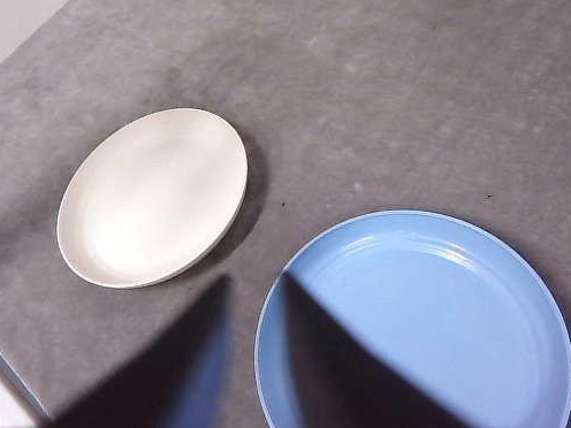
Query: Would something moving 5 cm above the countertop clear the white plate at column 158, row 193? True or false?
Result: true
